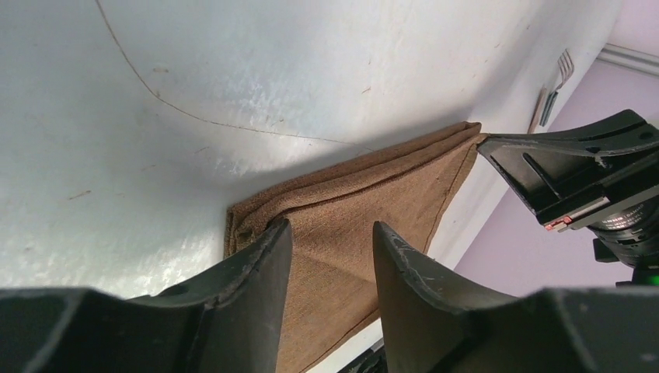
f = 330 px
(1) Can you tell if pixel (230, 66) is closer to the camera than pixel (349, 54)? (yes/no)
Solution: Yes.
(2) Find the depth of pixel (508, 54).
Solution: About 28.1 centimeters.
(3) Measure how far pixel (508, 54) and pixel (340, 301) are from each other.
Solution: About 25.4 centimeters.
(4) Order pixel (124, 69) and pixel (340, 301) by distance to the camera: which is closest?
Solution: Pixel (124, 69).
(5) What's the straight distance from pixel (224, 26) over to pixel (230, 66)?
Solution: About 1.1 centimeters.
(6) Please report the distance between the lens and pixel (224, 26).
Solution: About 9.2 centimeters.
